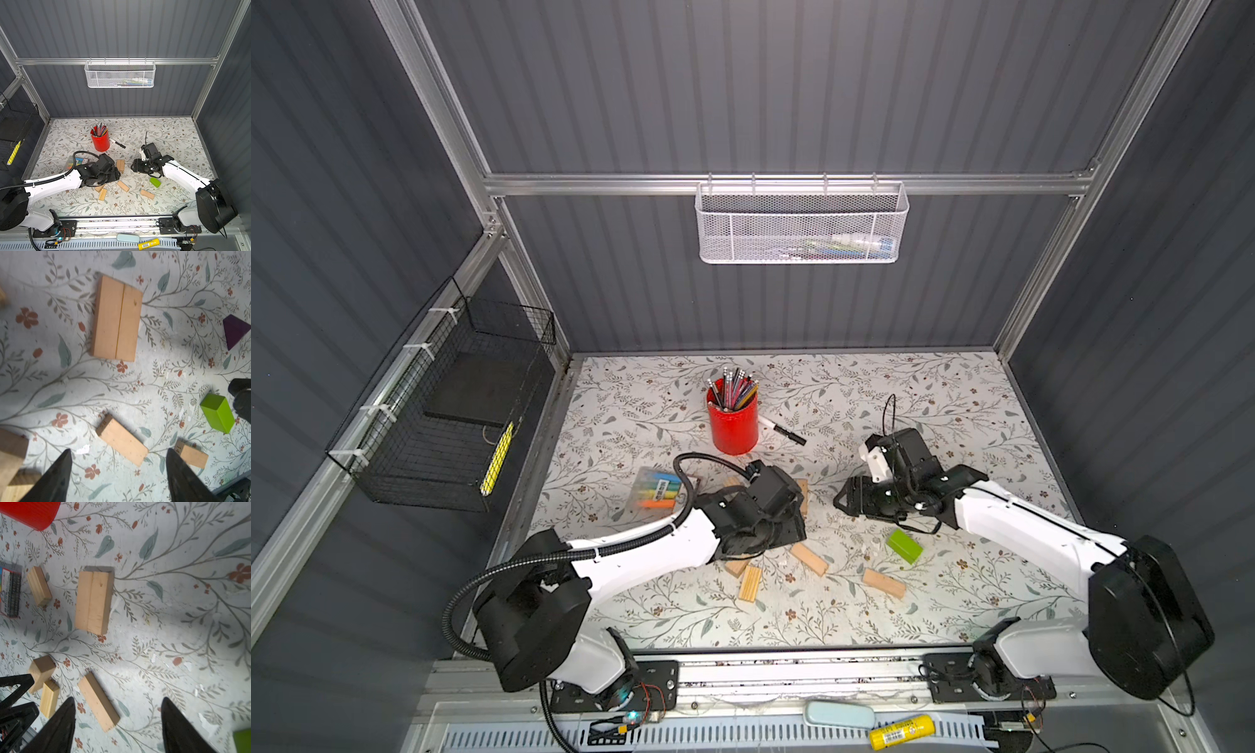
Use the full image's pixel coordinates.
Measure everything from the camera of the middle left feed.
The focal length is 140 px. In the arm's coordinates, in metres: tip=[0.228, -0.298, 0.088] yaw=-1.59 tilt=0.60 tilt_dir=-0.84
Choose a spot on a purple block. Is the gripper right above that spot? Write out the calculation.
Purple block: at (236, 333)
Spot straight below the gripper: (87, 419)
Error right in the image ≈ 0.259 m
Error up in the image ≈ 0.112 m
Image right, in the arm's axes = (cos(yaw), sin(yaw)) = (cos(-1.59), sin(-1.59)) = (-0.019, -1.000)
Image up, in the arm's axes = (-sin(yaw), cos(yaw)) = (1.000, -0.019)
Move = error right × image right + error up × image up = 0.259 × (-0.019, -1.000) + 0.112 × (1.000, -0.019) = (0.107, -0.261) m
New position = tip + move = (0.228, -0.298) + (0.107, -0.261) = (0.335, -0.559) m
Length of the move = √(0.107² + (-0.261)²) = 0.282 m
Lined up (within 0.02 m)? 0.282 ≥ 0.02, so no
